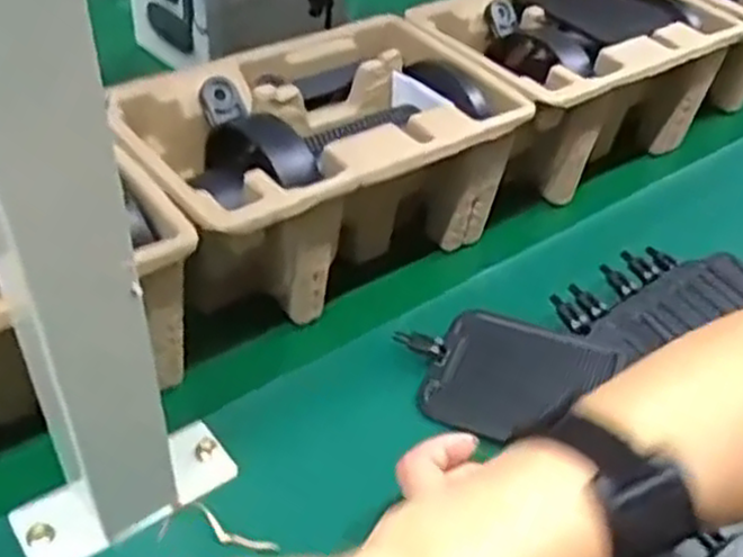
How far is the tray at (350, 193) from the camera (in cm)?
50.8
